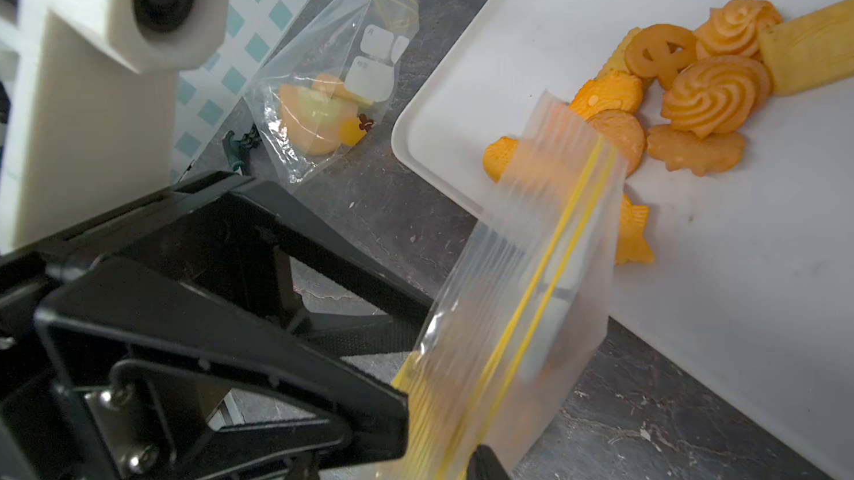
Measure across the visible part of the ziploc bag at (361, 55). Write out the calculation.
Actual size ~ 18.6 cm
Edge pixels: (266, 145), (417, 3)
Size in pixels = sqrt((417 - 266)**2 + (145 - 3)**2) = 207 px
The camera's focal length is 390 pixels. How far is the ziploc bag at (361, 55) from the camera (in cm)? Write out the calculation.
Distance from the camera = focal length * actual size / size in pixels = 390 * 18.6 / 207 = 35.0 cm
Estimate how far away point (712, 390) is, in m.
0.191
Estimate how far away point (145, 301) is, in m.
0.090
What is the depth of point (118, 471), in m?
0.101
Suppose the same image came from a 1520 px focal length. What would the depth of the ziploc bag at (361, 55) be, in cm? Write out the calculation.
Distance from the camera = focal length * actual size / size in pixels = 1520 * 18.6 / 207 = 136.6 cm
